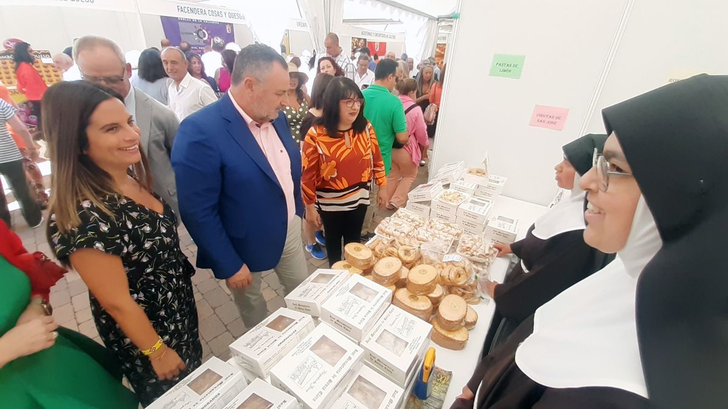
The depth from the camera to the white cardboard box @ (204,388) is 0.79 m.
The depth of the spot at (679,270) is 0.54 m.
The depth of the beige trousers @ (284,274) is 1.59 m.
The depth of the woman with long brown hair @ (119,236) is 0.88 m.
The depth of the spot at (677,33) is 1.43 m.
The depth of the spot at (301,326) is 0.92 m.
